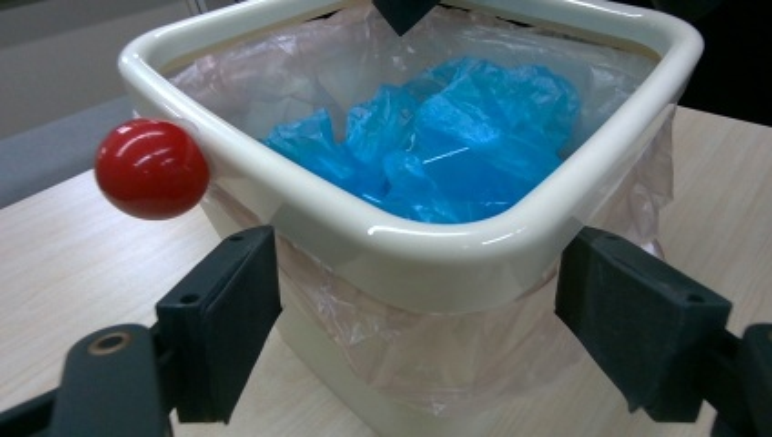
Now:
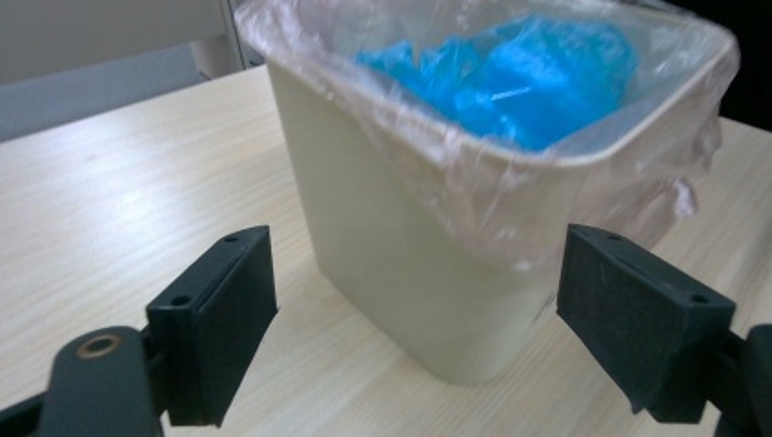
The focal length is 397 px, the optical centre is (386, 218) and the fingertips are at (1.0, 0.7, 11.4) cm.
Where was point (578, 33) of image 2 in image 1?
[510, 79]
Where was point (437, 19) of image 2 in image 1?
[368, 65]
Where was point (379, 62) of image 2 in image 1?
[295, 137]
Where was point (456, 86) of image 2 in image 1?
[390, 144]
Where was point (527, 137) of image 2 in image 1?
[460, 208]
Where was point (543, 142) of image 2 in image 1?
[479, 212]
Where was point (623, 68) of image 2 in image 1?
[564, 111]
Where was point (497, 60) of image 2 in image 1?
[426, 118]
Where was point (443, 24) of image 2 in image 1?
[377, 69]
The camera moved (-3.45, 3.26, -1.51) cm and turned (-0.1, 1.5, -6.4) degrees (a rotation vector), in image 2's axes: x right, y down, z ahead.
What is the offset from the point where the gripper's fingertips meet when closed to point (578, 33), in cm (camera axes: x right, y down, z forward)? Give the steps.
In image 1: (510, 79)
Lens distortion: small
Without the rotation = (510, 79) rotated by (0.1, -1.5, 6.4) degrees = (513, 93)
Disparity in x = 513 − 578 = -65 px
Pixels from centre = 513 − 386 = 127 px
Depth = (focal length × move right − pixels from centre × move ahead) / disparity = (397 × (-3.45) − 127 × (-1.51)) / (-65) = (-1369.65 − (-191.77)) / (-65) = -1177.88 / (-65) = 18.1 cm
Right of the camera ≈ 8.9 cm
Down from the camera ≈ -8.6 cm
Offset = (right, down, depth) − fingertips = (8.9, -8.6, 18.1) − (1.0, 0.7, 11.4) = (7.9, -9.3, 6.7) cm
Between the fingers? no
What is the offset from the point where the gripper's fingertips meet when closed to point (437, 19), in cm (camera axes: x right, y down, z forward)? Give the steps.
In image 1: (368, 65)
Lens distortion: small
Without the rotation = (368, 65) rotated by (0.1, -1.5, 6.4) degrees = (375, 62)
Disparity in x = 375 − 437 = -62 px
Pixels from centre = 375 − 386 = -11 px
Depth = (focal length × move right − pixels from centre × move ahead) / disparity = (397 × (-3.45) − (-11) × (-1.51)) / (-62) = (-1369.65 − 16.61) / (-62) = -1386.26 / (-62) = 22.4 cm
Right of the camera ≈ 2.9 cm
Down from the camera ≈ -11.4 cm
Offset = (right, down, depth) − fingertips = (2.9, -11.4, 22.4) − (1.0, 0.7, 11.4) = (1.9, -12.1, 11.0) cm
Between the fingers? no
